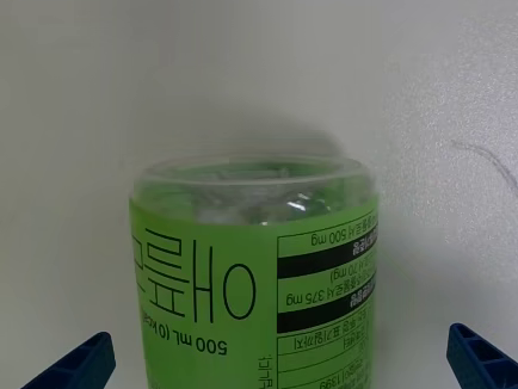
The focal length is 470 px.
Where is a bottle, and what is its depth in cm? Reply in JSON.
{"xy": [256, 360], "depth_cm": 10.1}
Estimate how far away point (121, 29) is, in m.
0.153
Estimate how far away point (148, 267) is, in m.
0.106
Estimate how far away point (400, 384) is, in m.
0.163
